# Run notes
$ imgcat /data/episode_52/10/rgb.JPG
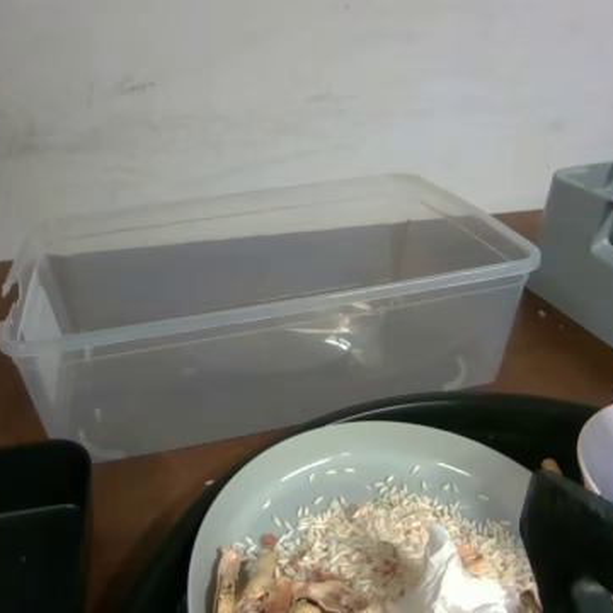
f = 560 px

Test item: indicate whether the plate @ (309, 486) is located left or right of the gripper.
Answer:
right
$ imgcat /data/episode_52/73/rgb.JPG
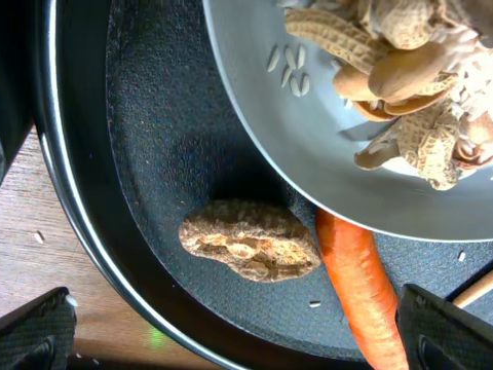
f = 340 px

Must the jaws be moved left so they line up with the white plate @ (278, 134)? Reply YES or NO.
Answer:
NO
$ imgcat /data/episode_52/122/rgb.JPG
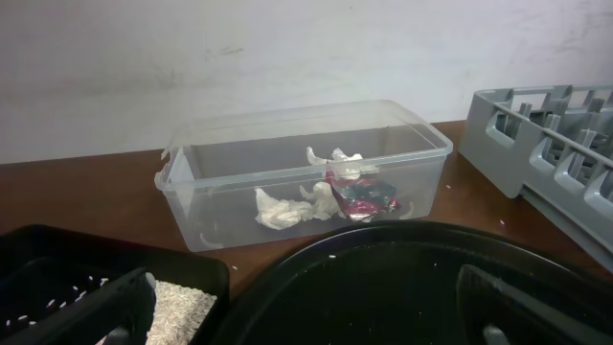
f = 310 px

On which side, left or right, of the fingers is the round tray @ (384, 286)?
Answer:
right
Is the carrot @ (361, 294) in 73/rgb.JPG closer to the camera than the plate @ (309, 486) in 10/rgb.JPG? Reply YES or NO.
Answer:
YES
